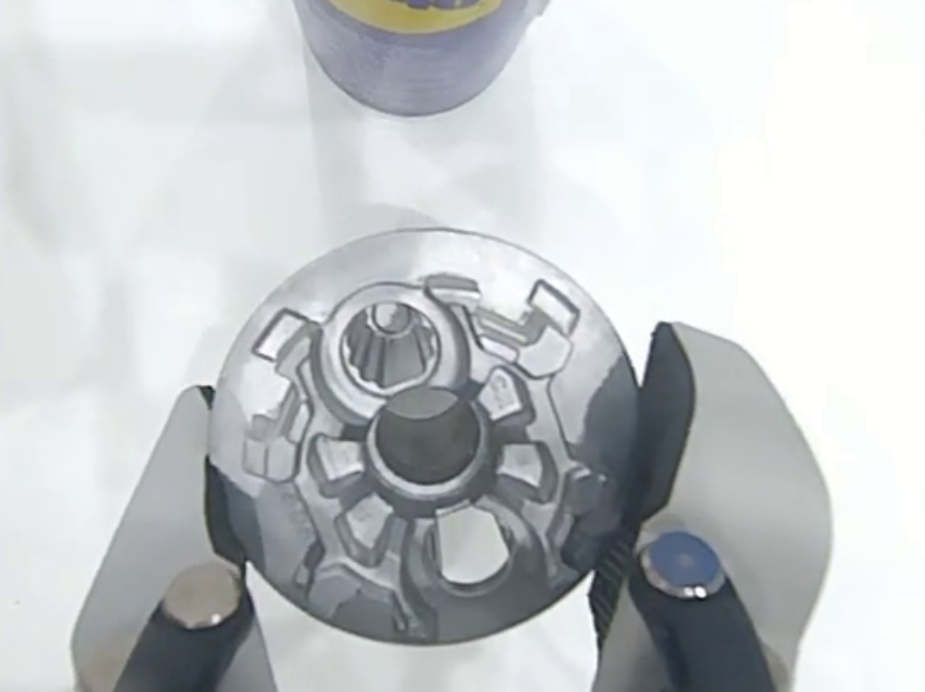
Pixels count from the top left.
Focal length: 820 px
Could you tell me the width of the metal disc?
Answer:
About 0.055 m.
How much distance separates the camera from the metal disc?
Answer:
0.104 m from the camera.
